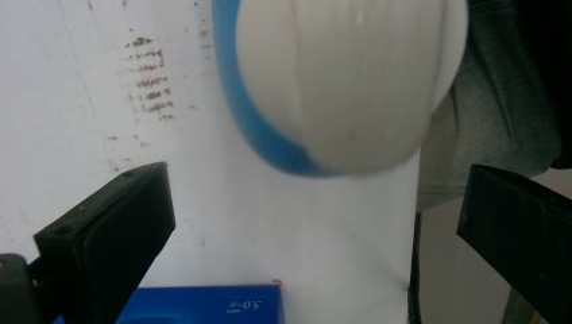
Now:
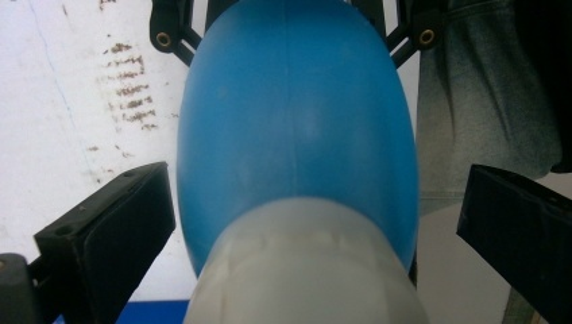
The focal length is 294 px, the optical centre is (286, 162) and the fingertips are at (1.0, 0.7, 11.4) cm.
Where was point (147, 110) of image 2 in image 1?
[165, 101]
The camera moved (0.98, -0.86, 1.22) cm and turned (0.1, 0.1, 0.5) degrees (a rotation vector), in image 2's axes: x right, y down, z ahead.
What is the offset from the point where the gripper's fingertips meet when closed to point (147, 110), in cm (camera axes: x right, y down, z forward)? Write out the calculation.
Same point in image 1: (165, 101)
Lens distortion: small
With the camera's turn undone = (165, 101) rotated by (-0.1, -0.1, -0.5) degrees = (164, 103)
Parallax in x = 164 - 147 = 17 px
Pixels from centre = 164 - 286 = -122 px
Depth = (focal length * move right - pixels from centre * move ahead) / parallax = (294 * 0.98 - (-122) * 1.22) / 17 = (288.12 - (-148.84)) / 17 = 436.96 / 17 = 25.7 cm
Right of the camera = (x - centre x) * depth / focal length = (147 - 286) * 25.7 / 294 = -12.2 cm
Down from the camera = (y - centre y) * depth / focal length = (110 - 162) * 25.7 / 294 = -4.5 cm
From the fingertips = (right, down, depth) - fingertips = (-12.2, -4.5, 25.7) - (1.0, 0.7, 11.4) = (-13.2, -5.2, 14.3) cm
Between the fingers? no
